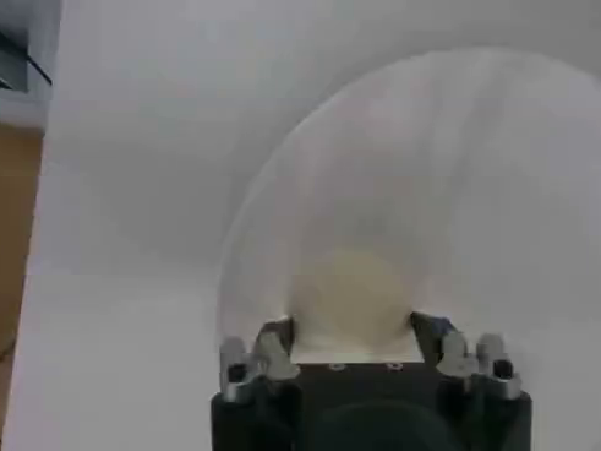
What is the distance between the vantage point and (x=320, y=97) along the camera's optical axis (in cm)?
24.3

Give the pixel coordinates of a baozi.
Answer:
(349,292)

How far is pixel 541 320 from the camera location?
0.25m

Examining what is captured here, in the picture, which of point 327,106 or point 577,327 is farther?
point 577,327

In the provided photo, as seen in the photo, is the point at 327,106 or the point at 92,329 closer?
the point at 327,106

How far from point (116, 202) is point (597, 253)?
0.978ft

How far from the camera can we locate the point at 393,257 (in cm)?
24.3

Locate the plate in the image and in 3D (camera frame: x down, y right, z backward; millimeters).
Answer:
(530, 185), at (-25, 142, -238)

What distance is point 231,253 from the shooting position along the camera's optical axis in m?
0.23

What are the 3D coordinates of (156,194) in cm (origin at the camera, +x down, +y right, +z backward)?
(-1.8, -8.3, -24.5)

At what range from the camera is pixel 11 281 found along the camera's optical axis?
106.3cm

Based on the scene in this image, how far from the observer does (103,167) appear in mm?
243

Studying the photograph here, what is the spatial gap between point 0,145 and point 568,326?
1212mm

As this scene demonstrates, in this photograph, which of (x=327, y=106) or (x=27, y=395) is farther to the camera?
(x=27, y=395)

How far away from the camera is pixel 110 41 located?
0.24 meters

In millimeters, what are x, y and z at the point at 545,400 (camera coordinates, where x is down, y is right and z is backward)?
(116, 163, -252)

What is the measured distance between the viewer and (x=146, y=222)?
24.6cm

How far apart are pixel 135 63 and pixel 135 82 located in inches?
0.43

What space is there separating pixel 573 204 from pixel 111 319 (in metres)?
0.29
